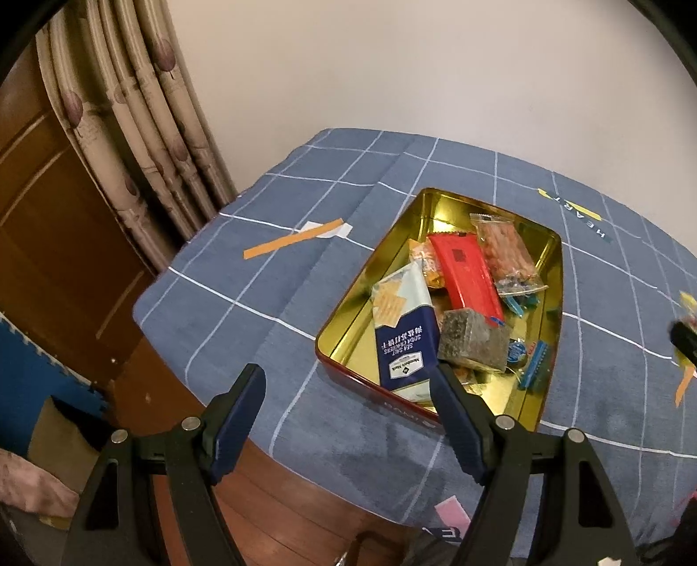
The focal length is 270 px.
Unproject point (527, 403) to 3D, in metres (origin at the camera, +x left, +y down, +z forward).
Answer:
(-0.148, 0.097, 0.172)

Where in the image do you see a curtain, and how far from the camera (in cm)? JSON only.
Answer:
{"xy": [141, 129], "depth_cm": 55.5}

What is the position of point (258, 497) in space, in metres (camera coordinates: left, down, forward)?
(0.253, 0.599, 0.556)

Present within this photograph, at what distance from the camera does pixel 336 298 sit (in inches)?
10.82

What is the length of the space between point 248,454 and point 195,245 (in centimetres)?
62.1

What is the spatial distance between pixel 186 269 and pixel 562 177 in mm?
697

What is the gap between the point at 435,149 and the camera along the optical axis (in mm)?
472

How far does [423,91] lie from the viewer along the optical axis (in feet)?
1.428

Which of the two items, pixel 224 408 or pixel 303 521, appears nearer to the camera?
pixel 224 408

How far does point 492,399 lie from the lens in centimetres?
19.2

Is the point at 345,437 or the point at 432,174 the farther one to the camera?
the point at 432,174

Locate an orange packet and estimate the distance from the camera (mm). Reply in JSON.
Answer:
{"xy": [502, 243], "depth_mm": 240}

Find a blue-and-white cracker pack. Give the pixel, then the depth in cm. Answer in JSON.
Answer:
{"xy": [403, 336], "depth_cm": 21.1}

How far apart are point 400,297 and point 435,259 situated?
0.183 feet

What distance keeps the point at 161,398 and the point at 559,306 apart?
110.6cm

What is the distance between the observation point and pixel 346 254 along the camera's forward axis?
1.013 feet

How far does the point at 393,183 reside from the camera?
1.301 ft

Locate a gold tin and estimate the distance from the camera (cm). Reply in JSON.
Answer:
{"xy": [442, 213], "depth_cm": 31.9}

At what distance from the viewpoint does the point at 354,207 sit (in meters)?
0.375

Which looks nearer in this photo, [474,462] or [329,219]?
[474,462]

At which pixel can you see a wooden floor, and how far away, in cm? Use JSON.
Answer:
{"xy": [260, 504], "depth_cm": 54.3}

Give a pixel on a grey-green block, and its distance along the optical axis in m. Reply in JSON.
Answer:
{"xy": [474, 341], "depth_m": 0.166}

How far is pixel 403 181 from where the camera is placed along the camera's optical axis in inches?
15.77
